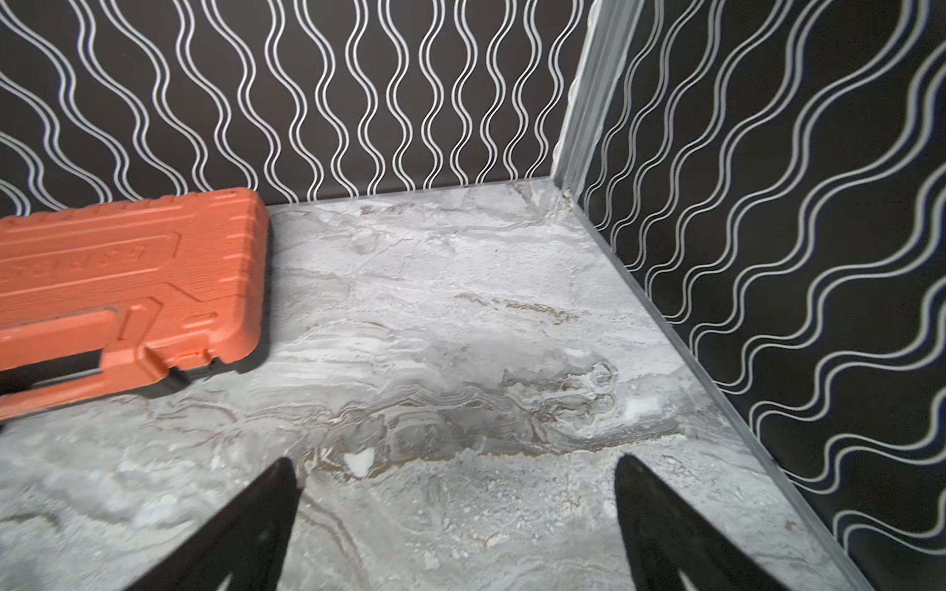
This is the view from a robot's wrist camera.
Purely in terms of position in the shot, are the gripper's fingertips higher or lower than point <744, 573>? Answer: higher
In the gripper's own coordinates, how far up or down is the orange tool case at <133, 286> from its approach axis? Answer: down 26 millimetres
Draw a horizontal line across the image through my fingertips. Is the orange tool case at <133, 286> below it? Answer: no
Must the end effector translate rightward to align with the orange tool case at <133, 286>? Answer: no
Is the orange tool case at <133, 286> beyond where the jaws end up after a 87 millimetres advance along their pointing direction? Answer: yes
